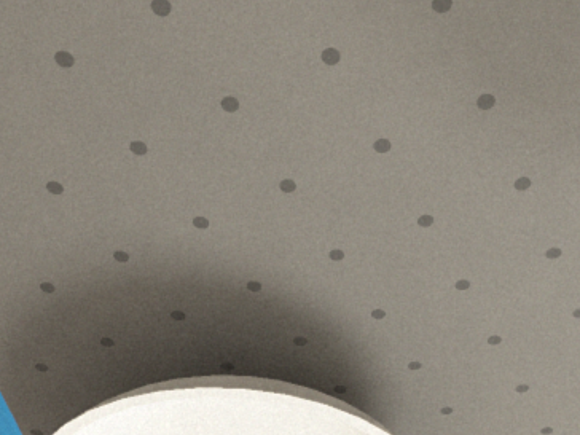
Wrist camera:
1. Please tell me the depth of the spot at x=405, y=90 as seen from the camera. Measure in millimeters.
approx. 110 mm
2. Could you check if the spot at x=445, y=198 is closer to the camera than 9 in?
yes
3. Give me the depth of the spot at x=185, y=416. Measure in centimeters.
approx. 16.4 cm
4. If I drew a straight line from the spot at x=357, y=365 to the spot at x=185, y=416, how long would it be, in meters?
approx. 0.043 m
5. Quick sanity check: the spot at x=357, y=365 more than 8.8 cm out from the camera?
yes
